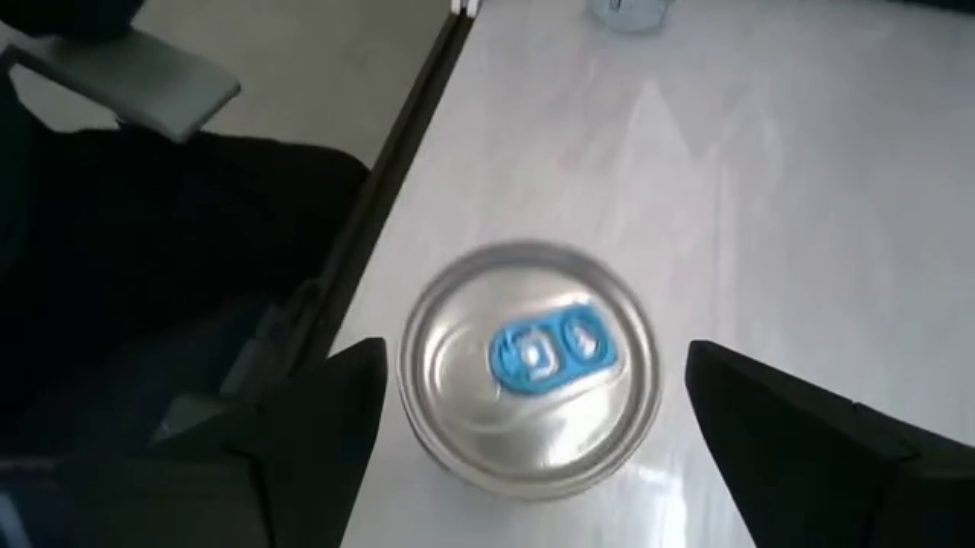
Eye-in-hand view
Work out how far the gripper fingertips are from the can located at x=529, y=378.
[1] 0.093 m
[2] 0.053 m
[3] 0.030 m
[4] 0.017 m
[4]
